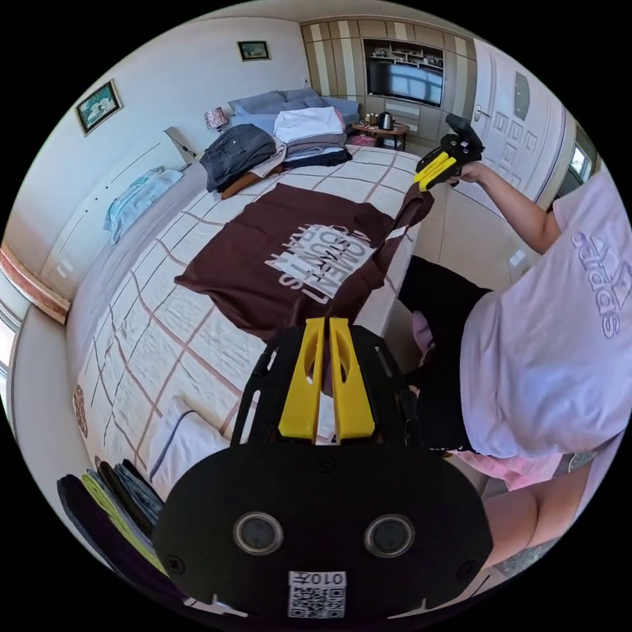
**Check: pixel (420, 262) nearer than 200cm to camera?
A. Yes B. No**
A

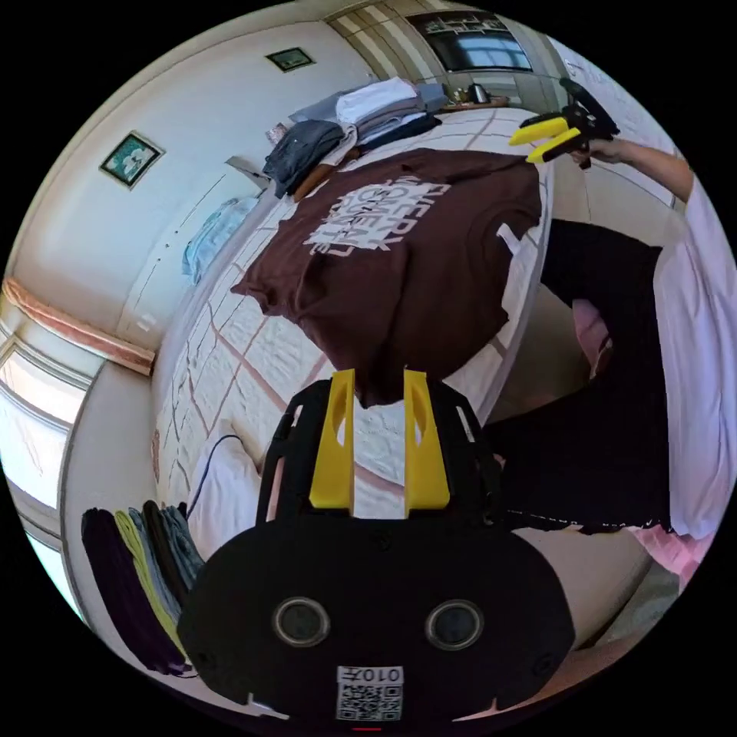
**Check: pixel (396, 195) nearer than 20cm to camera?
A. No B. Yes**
A

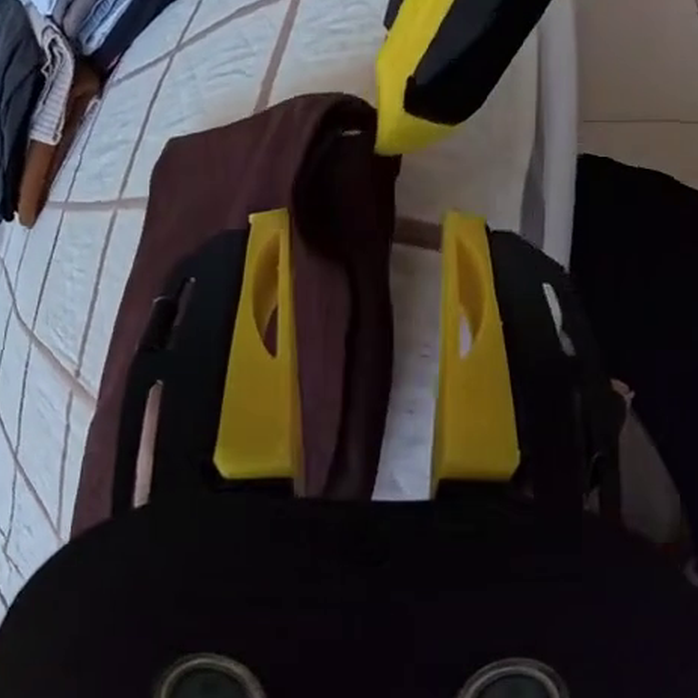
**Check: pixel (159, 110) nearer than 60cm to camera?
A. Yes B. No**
A

